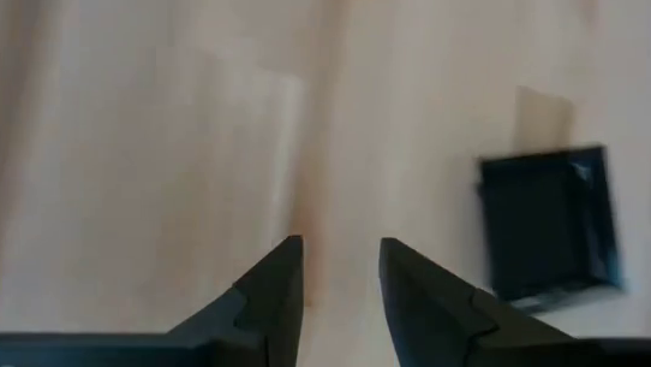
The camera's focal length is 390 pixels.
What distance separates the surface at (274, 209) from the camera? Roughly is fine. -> 147 mm
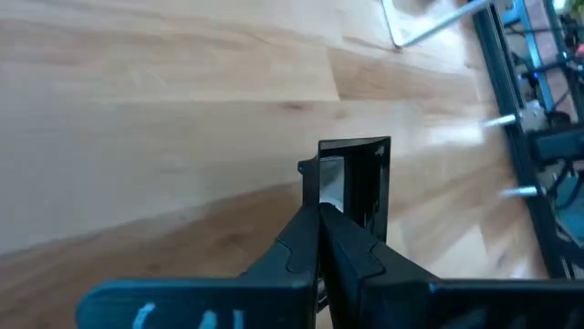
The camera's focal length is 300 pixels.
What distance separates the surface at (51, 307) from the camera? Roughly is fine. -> 90 mm
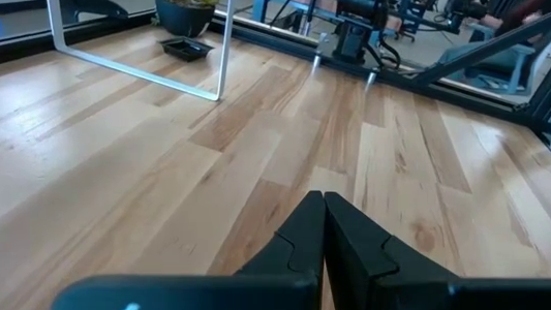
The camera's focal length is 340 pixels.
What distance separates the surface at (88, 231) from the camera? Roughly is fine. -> 234 mm
